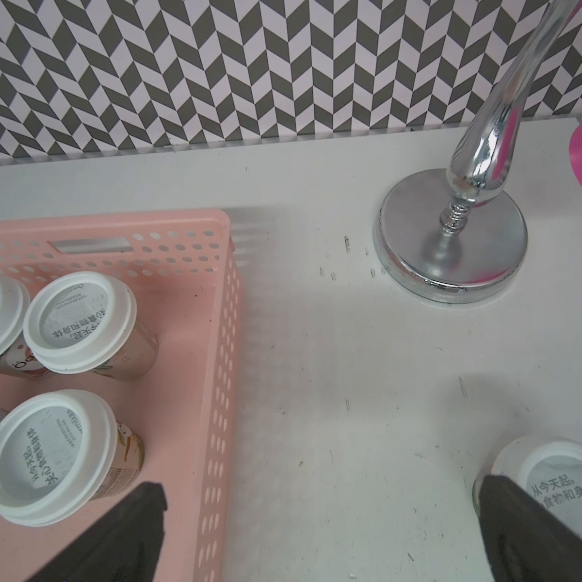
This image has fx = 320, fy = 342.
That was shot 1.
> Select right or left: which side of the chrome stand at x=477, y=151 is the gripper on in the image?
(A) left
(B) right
(A)
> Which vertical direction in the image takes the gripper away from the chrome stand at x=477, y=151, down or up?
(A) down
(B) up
(A)
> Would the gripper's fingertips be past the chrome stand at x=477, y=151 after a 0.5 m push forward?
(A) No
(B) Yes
(B)
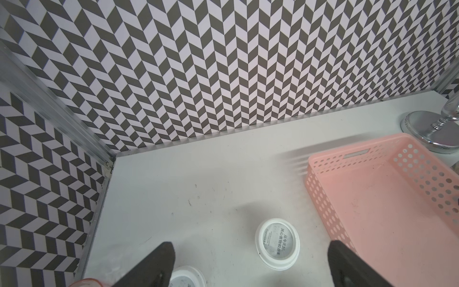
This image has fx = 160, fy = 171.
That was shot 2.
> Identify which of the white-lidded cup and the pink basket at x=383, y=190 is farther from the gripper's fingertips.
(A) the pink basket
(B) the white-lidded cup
(A)
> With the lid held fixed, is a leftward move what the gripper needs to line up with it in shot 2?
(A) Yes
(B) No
(A)
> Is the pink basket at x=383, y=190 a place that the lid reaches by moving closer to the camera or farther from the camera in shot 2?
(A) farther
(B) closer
(A)
